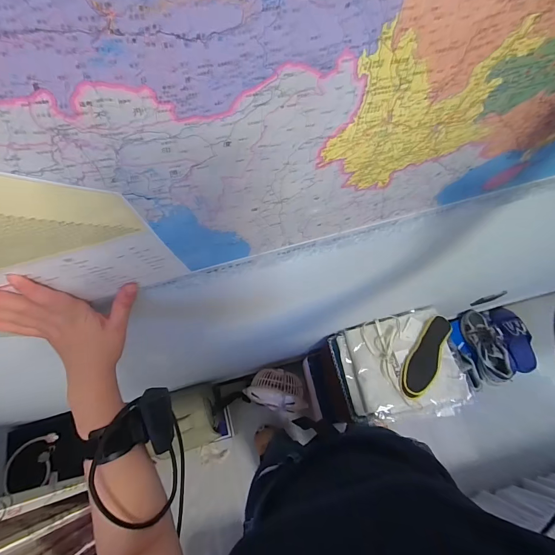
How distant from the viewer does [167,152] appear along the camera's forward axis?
0.197 m

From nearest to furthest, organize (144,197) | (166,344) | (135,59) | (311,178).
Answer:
(135,59) < (144,197) < (311,178) < (166,344)

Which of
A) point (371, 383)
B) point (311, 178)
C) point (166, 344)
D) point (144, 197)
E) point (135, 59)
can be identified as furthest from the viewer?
point (371, 383)

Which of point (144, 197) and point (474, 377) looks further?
point (474, 377)

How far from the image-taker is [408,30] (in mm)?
164

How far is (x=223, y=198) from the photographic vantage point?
248 millimetres

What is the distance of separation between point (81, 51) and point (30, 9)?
0.019 m

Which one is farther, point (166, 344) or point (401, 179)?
point (166, 344)

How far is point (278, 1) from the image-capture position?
139 mm

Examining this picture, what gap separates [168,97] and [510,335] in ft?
5.378

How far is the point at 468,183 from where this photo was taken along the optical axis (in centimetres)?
33.1

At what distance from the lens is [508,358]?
1252 millimetres

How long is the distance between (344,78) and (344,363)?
84.9 centimetres

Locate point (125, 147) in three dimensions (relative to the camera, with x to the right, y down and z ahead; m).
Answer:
(-0.087, -0.075, 0.186)

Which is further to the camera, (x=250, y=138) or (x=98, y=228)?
(x=98, y=228)

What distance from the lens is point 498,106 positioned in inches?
9.18

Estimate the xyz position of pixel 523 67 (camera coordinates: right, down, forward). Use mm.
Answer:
(157, -134, 206)

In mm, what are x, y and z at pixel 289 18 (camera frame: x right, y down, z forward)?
(5, -117, 146)

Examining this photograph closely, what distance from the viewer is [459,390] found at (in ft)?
2.869

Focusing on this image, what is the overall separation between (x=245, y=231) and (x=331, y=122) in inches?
5.00

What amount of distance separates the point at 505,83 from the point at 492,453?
152.7cm

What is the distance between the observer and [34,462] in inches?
39.47
